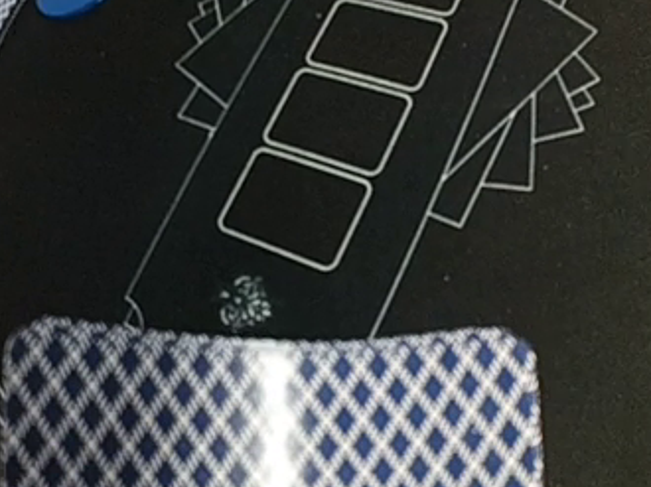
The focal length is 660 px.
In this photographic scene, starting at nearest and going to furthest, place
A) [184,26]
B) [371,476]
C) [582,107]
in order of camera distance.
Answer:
[371,476]
[582,107]
[184,26]

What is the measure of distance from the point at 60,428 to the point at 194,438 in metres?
0.014

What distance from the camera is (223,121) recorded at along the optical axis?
242 millimetres

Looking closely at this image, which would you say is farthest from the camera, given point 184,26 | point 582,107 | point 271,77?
point 184,26

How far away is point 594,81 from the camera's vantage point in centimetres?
21.3

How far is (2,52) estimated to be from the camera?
292 mm

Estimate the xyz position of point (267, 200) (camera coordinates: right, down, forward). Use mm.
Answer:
(-20, -15, 226)

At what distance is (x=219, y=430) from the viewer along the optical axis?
0.067 m

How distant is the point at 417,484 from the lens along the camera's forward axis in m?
0.067

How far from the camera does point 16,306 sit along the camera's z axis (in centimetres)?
23.7

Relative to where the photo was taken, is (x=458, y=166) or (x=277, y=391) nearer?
(x=277, y=391)

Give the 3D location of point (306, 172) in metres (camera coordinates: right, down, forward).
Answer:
(-0.006, -0.024, 0.226)

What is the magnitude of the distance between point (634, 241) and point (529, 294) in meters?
0.038

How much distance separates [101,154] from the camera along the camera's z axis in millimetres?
252

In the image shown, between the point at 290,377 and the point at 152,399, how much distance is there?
1.5 cm

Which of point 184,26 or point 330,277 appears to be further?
point 184,26

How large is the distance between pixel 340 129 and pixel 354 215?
1.32 inches

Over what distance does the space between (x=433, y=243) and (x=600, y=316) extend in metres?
0.057

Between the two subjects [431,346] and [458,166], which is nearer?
[431,346]

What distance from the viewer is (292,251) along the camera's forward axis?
0.712 ft

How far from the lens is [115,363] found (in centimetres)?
6.6

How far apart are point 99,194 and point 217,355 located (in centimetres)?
19.4

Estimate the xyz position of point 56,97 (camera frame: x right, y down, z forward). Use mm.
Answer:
(-117, -65, 270)
